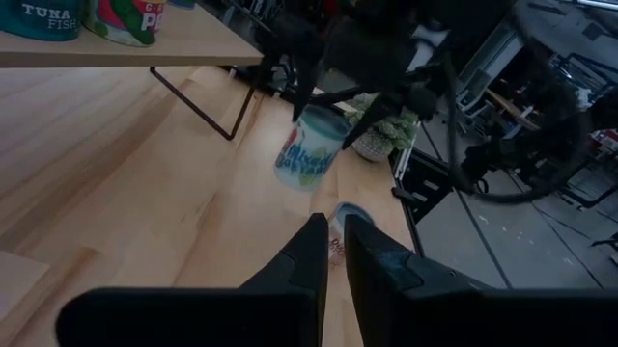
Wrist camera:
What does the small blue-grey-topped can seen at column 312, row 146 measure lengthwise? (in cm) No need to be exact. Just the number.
10
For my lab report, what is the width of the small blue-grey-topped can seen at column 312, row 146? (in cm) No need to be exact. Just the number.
6
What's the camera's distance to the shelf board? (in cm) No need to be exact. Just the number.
35
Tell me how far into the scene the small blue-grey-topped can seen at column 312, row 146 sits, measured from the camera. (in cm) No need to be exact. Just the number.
34
